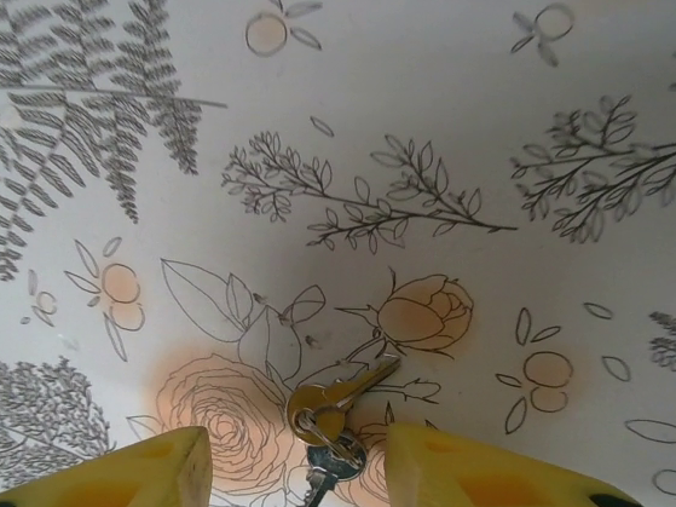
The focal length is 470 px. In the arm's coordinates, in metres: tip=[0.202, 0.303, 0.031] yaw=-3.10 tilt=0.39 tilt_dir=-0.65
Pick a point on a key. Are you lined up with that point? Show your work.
Key: at (328, 471)
Where the gripper would land: (317, 411)
Offset right in the image ≈ 0.002 m
Offset up in the image ≈ -0.016 m
Image right, in the arm's axes = (cos(yaw), sin(yaw)) = (cos(-3.10), sin(-3.10)) = (-0.999, -0.042)
Image up, in the arm's axes = (-sin(yaw), cos(yaw)) = (0.042, -0.999)
Move = offset right × image right + offset up × image up = 0.002 × (-0.999, -0.042) + (-0.016) × (0.042, -0.999) = (-0.003, 0.016) m
New position = tip + move = (0.202, 0.303) + (-0.003, 0.016) = (0.199, 0.319) m
Length of the move = √((-0.003)² + 0.016²) = 0.016 m
Lined up (within 0.02 m)? 0.016 < 0.02, so yes
